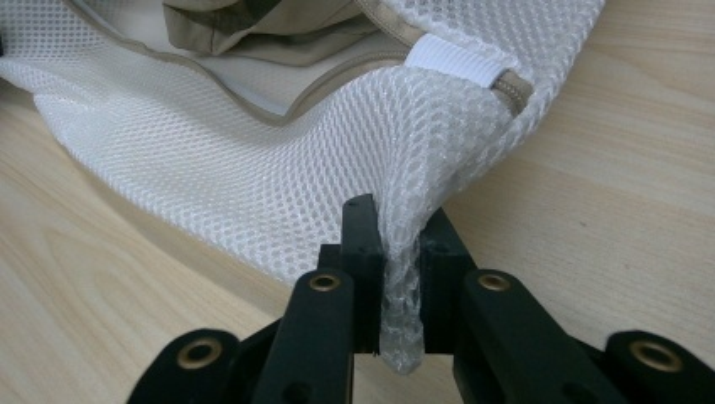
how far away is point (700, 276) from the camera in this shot Point (700, 276) appears at a camera distance of 4.3 inches.
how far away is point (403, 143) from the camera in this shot Point (403, 143) appears at a camera distance of 3.7 inches.
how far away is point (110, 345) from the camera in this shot Point (110, 345) appears at a camera distance of 5.7 inches.
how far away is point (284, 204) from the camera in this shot Point (284, 204) appears at a camera distance of 5.5 inches.
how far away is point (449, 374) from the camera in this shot Point (449, 374) appears at a camera distance of 4.3 inches.
